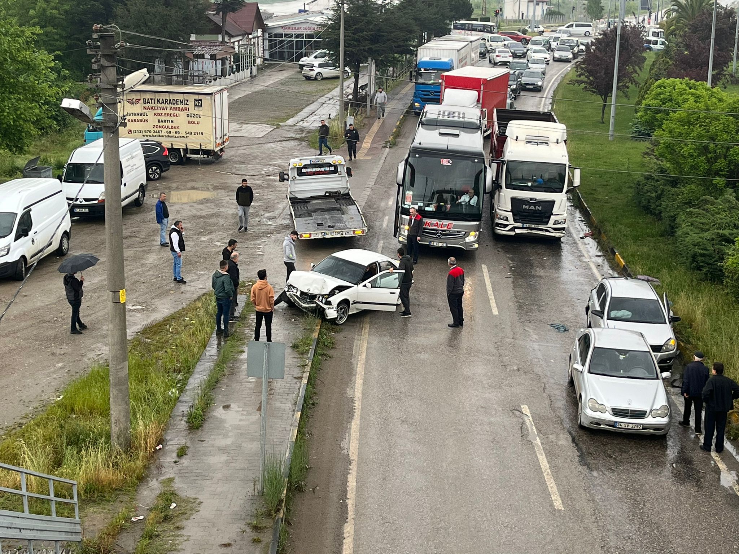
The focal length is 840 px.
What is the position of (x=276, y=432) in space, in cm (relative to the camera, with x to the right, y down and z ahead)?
(-145, 243, 1310)

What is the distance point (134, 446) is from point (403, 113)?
35.1 meters

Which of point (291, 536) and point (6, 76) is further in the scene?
point (6, 76)

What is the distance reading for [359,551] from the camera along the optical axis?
1026cm

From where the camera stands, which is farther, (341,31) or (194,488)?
(341,31)

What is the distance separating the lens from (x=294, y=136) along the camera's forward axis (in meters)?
40.7

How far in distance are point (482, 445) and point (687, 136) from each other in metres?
17.1

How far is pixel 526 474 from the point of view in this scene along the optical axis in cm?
1231

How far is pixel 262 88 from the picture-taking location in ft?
185

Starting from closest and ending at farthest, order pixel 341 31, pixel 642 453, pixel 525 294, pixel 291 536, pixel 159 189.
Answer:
pixel 291 536 < pixel 642 453 < pixel 525 294 < pixel 159 189 < pixel 341 31

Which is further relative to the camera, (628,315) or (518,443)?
(628,315)

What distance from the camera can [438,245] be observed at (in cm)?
2302

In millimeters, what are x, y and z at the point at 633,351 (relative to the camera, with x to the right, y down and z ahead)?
(4623, 1310, 14633)

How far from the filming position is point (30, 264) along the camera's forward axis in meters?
21.1

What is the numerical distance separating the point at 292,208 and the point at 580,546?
15790 millimetres

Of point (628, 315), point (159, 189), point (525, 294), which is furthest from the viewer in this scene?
point (159, 189)

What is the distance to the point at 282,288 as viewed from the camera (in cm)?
2033

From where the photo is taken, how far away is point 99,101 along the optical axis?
1141 cm

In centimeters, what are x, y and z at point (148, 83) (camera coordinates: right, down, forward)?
(-1325, -1161, 5006)

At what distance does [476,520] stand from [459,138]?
1498 centimetres

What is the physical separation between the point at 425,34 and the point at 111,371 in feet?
202

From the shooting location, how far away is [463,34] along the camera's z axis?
6881 centimetres

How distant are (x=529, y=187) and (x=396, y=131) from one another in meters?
17.2
